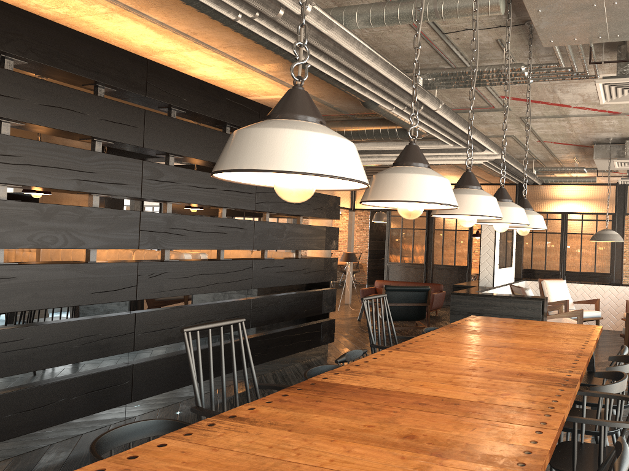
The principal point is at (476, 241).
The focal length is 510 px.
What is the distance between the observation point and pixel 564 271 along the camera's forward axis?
11180 millimetres

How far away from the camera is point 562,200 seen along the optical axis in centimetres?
1020

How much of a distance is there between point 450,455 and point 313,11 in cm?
257

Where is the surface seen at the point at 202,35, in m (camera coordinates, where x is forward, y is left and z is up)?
(4.30, 2.31, 1.73)

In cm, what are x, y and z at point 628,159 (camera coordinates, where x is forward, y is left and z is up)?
(739, -219, 117)

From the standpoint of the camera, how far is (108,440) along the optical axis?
174 centimetres

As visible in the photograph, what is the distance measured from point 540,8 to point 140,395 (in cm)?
402

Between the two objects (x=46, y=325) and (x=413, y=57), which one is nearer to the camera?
(x=46, y=325)

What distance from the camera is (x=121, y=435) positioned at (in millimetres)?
1796

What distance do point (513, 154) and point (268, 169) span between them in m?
8.36

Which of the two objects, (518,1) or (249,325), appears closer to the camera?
(518,1)

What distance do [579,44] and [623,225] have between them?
263 inches

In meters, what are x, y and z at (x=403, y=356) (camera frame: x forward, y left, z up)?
(2.85, 0.40, -0.64)

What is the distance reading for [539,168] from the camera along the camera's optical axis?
9607mm

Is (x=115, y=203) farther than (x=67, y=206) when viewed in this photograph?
Yes

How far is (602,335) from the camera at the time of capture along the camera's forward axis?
8.49 meters

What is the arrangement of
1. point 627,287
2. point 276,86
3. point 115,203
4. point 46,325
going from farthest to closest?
point 627,287 → point 115,203 → point 276,86 → point 46,325

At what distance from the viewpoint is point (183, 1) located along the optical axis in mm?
2998

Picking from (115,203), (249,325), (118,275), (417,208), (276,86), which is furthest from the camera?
(115,203)

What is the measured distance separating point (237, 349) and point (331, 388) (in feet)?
10.5

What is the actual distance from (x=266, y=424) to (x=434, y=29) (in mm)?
3197

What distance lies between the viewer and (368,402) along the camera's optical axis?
6.56 ft

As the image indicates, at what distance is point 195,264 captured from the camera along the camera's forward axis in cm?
436
